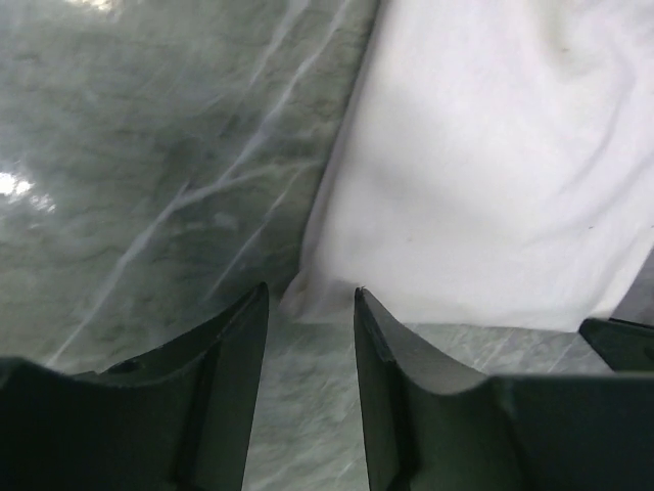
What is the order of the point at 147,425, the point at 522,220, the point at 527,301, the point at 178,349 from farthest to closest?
1. the point at 527,301
2. the point at 522,220
3. the point at 178,349
4. the point at 147,425

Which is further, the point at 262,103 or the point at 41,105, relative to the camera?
the point at 262,103

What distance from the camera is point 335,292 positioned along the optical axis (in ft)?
0.513

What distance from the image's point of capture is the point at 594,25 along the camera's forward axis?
0.163 metres

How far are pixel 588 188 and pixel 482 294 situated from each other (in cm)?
7.6

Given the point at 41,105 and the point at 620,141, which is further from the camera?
the point at 620,141

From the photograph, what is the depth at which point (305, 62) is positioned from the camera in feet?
0.420

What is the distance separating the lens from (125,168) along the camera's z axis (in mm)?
115

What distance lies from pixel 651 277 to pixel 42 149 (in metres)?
0.405

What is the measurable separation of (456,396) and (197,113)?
0.356 ft

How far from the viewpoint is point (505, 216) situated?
179 millimetres

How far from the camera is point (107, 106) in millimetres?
108

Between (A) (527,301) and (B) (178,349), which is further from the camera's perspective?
(A) (527,301)

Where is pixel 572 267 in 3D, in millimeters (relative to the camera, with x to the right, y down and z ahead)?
(139, 11, 222)

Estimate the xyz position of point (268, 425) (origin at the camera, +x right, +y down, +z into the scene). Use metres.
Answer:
(-0.026, 0.080, 0.181)

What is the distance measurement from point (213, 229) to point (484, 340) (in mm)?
180

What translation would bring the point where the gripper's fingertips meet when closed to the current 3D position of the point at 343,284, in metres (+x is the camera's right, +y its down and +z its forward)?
(0.013, -0.003, 0.007)

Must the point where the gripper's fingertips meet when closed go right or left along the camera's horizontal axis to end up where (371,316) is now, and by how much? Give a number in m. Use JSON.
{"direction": "right", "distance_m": 0.019}

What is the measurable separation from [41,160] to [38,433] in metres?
0.093

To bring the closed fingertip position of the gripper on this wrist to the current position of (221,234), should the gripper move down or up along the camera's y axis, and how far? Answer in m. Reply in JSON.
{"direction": "up", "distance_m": 0.022}

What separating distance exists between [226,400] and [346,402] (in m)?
0.122

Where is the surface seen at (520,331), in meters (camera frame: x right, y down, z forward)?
(0.125, 0.054, 0.254)

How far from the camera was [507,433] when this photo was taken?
0.032m

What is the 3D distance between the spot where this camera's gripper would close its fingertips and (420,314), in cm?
5.9

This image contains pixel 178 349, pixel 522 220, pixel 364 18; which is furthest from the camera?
pixel 522 220

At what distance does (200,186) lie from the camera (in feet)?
0.418

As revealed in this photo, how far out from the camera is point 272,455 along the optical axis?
7.48 inches
